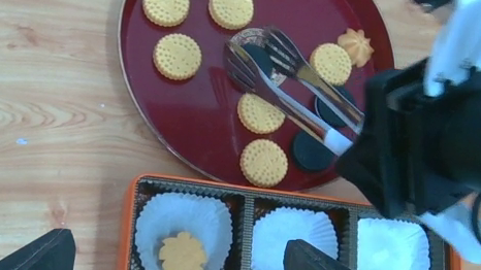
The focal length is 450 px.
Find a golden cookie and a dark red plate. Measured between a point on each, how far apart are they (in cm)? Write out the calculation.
Golden cookie: pixel (263, 159), depth ≈ 44.1 cm
Dark red plate: pixel (188, 108), depth ≈ 44.5 cm
Difference in the image plane ≈ 9.0 cm
Depth difference = 44.5 − 44.1 = 0.4 cm
Distance = √(difference in the image plane² + depth difference²) = √(9.0² + 0.4²) = 9.0 cm
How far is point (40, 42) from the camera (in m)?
0.428
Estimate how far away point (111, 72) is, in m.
0.439
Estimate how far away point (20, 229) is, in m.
0.394
